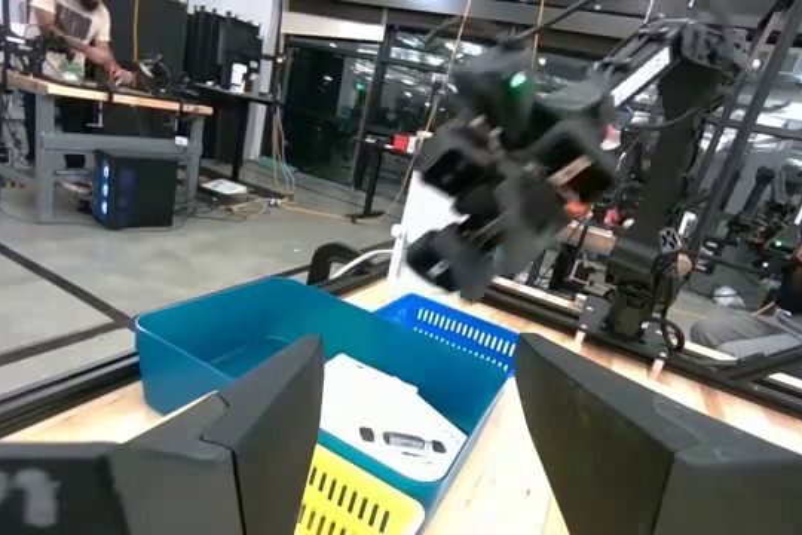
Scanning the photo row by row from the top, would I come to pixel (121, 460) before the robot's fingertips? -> No.
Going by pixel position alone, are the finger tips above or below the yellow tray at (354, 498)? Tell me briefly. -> In the photo, the finger tips are above the yellow tray at (354, 498).
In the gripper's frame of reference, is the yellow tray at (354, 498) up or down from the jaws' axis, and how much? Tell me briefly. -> Should be 156 millimetres down.
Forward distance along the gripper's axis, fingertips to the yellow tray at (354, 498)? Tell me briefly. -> Roughly 114 millimetres.
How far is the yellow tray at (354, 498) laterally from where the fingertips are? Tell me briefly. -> Should be 25 millimetres to the left.
